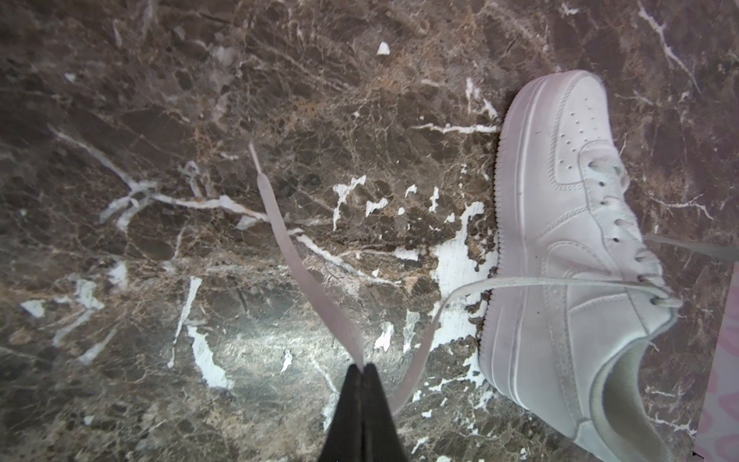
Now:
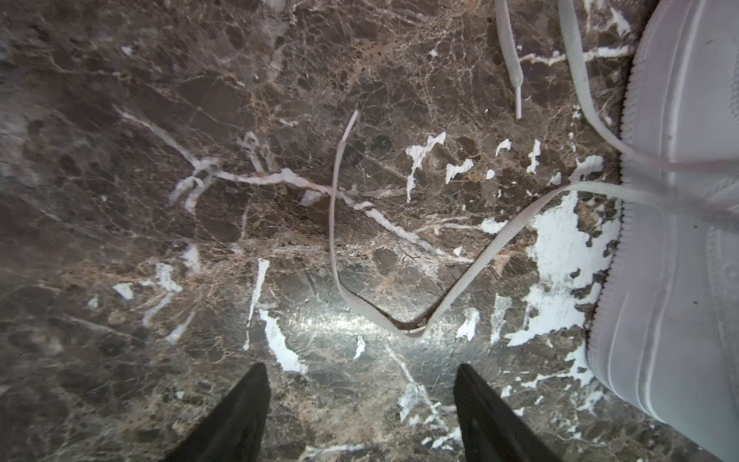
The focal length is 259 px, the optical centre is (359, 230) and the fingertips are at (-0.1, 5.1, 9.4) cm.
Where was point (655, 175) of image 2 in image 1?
[513, 219]
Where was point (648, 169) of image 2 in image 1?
[510, 214]
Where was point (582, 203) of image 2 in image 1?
[471, 237]
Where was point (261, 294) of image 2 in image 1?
[191, 311]
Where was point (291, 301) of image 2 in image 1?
[222, 317]
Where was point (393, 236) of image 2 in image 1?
[320, 259]
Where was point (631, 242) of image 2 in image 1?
[504, 268]
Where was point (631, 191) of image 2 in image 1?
[502, 229]
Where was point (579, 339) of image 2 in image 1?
[473, 347]
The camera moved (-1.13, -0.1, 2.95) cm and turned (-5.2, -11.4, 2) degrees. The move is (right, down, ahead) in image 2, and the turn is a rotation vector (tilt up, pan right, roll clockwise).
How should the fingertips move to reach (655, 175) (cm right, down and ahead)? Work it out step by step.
Same point in image 1: (513, 219)
Lens distortion: small
Corrected for the turn = (513, 219) rotated by (5.2, 11.4, -2) degrees = (594, 184)
Parallax in x = 594 - 655 = -61 px
Pixels from centre = 594 - 359 = 235 px
Depth = (focal length · move right - pixels from centre · move ahead) / parallax = (259 · (-1.13) - 235 · 2.95) / (-61) = (-292.67 - 693.25) / (-61) = -985.92 / (-61) = 16.2 cm
Right of the camera ≈ 18.6 cm
Down from the camera ≈ -3.2 cm
From the fingertips = (right, down, depth) - fingertips = (18.6, -3.2, 16.2) - (-0.1, 5.1, 9.4) = (18.7, -8.3, 6.8) cm
Is that point where the fingertips would close? no
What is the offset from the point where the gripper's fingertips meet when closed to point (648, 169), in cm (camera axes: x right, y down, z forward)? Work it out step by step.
Same point in image 1: (510, 214)
Lens distortion: small
Corrected for the turn = (510, 214) rotated by (5.2, 11.4, -2) degrees = (591, 179)
Parallax in x = 591 - 648 = -57 px
Pixels from centre = 591 - 359 = 232 px
Depth = (focal length · move right - pixels from centre · move ahead) / parallax = (259 · (-1.13) - 232 · 2.95) / (-57) = (-292.67 - 684.4) / (-57) = -977.07 / (-57) = 17.1 cm
Right of the camera ≈ 19.2 cm
Down from the camera ≈ -3.8 cm
From the fingertips = (right, down, depth) - fingertips = (19.2, -3.8, 17.1) - (-0.1, 5.1, 9.4) = (19.3, -8.9, 7.7) cm
Is that point where the fingertips would close? no
